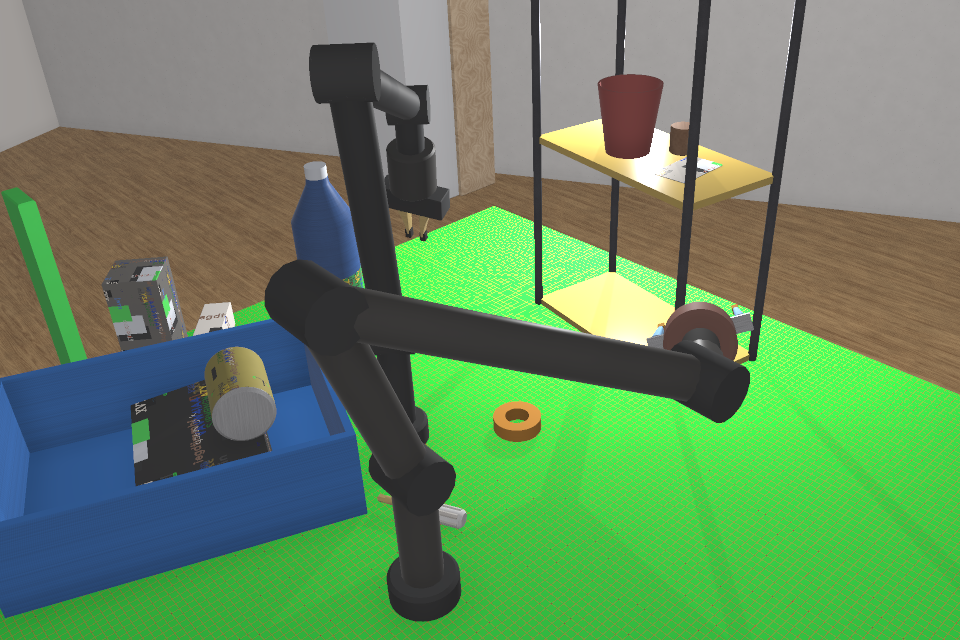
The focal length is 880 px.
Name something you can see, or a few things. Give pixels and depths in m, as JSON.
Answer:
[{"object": "card", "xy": [679, 169], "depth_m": 1.181}, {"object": "cylinder", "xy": [679, 138], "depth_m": 1.213}]

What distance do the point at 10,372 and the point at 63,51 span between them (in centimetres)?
265.2

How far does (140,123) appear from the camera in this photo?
4916 mm

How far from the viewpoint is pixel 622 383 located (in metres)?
0.80

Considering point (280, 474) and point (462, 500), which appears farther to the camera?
point (462, 500)

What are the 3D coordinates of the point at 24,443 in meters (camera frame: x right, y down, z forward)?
(-0.601, 0.163, 1.167)

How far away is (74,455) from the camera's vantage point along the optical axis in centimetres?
117.4

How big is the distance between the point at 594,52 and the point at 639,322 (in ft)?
8.71

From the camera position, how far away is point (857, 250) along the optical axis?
3.39 metres

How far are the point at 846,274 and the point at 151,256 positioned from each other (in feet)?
8.91

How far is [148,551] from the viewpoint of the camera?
97.2 centimetres

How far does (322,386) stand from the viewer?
1.14 meters

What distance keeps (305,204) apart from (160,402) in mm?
325

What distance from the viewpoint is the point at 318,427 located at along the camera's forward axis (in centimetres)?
120.3

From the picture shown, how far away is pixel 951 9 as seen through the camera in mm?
3203

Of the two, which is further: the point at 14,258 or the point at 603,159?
the point at 14,258

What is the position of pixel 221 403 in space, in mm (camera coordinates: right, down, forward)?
(-298, 96, 1021)

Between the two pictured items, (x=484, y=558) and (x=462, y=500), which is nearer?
(x=484, y=558)
